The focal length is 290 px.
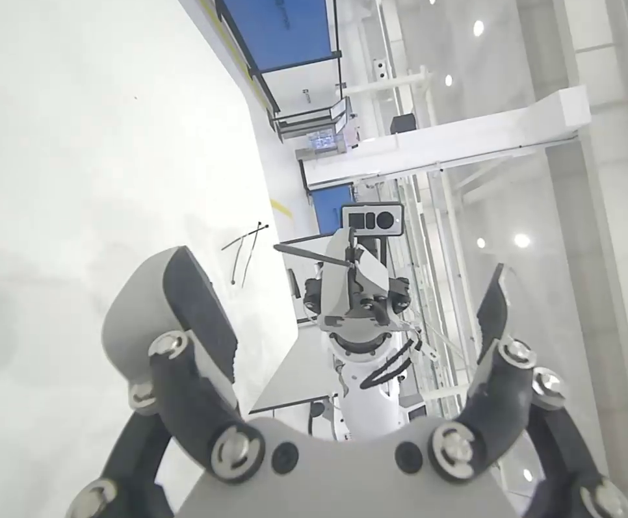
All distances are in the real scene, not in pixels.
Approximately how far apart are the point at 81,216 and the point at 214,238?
19.6 cm

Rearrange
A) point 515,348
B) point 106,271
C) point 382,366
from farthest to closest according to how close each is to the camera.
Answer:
point 382,366
point 106,271
point 515,348

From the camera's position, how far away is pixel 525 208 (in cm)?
331.3

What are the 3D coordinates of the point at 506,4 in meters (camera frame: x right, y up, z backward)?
(2.206, 2.912, -2.855)

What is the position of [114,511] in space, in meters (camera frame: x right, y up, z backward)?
(-0.041, -0.052, -0.071)

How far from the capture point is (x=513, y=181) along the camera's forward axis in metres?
3.355

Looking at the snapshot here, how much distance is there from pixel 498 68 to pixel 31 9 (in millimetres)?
4429

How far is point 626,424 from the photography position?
9.758ft

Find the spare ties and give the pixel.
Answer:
[237, 259]

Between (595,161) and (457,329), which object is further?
(457,329)

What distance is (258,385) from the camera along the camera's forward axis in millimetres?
445

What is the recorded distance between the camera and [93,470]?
0.655 feet

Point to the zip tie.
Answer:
[255, 234]

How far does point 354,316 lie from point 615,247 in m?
3.711

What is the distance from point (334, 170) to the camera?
10.804ft

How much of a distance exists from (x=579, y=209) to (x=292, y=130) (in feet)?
10.603

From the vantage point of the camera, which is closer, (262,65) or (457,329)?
(262,65)

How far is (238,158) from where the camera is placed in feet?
1.765

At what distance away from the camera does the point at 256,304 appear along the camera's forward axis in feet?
1.630
